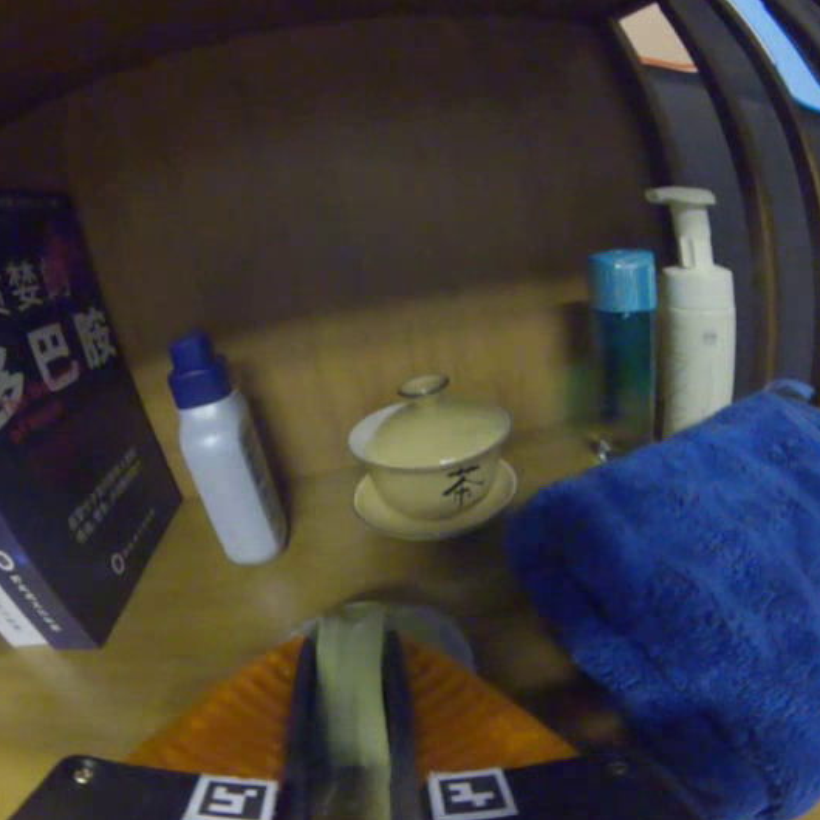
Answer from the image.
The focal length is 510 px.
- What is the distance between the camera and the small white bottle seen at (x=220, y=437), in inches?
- Along the camera's viewing axis, the small white bottle seen at (x=220, y=437) is 9.0 in out.
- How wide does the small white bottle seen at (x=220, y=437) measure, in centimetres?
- The span of the small white bottle seen at (x=220, y=437) from edge to edge is 3.6 cm.
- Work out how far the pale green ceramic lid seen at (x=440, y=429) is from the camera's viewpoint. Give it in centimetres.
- The pale green ceramic lid seen at (x=440, y=429) appears at a camera distance of 23.1 cm.
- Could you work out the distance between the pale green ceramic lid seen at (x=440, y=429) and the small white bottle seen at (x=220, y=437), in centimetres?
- The Euclidean distance from the pale green ceramic lid seen at (x=440, y=429) to the small white bottle seen at (x=220, y=437) measures 10.2 cm.
